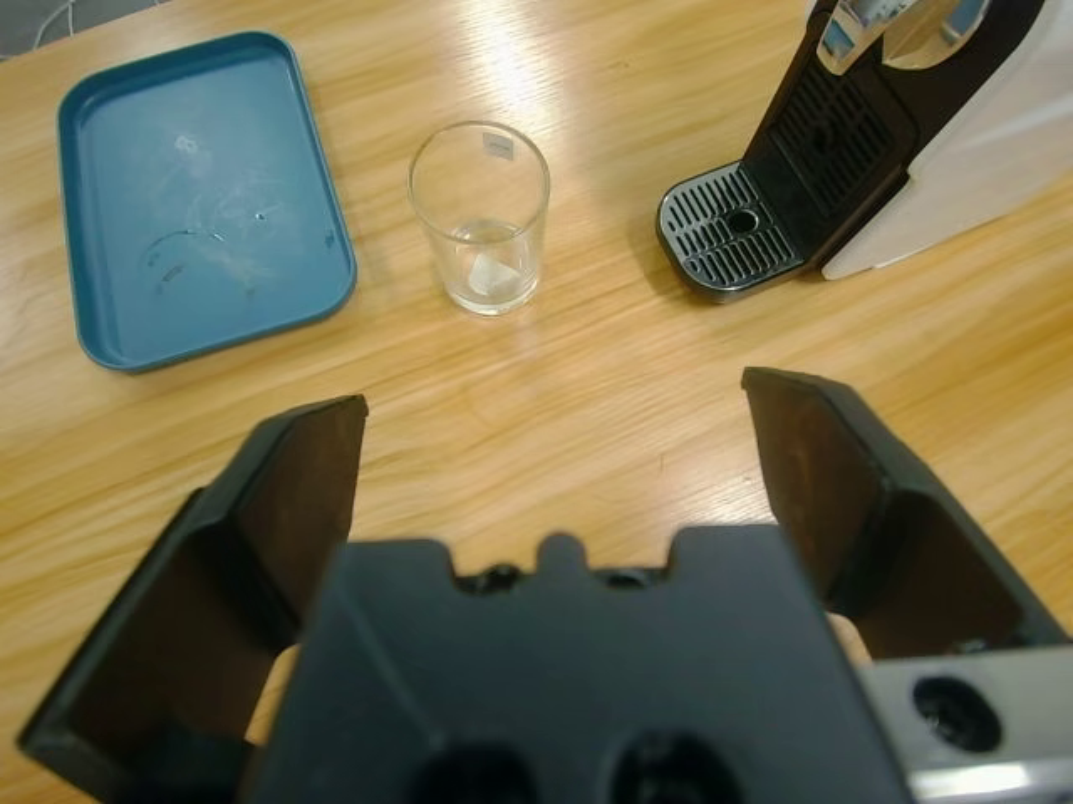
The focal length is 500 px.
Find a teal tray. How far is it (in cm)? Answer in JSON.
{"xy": [183, 183], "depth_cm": 33.3}
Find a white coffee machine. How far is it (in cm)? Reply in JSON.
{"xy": [939, 119], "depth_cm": 20.9}
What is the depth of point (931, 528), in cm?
7.1
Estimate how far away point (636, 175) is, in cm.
35.5
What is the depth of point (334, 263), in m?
0.324
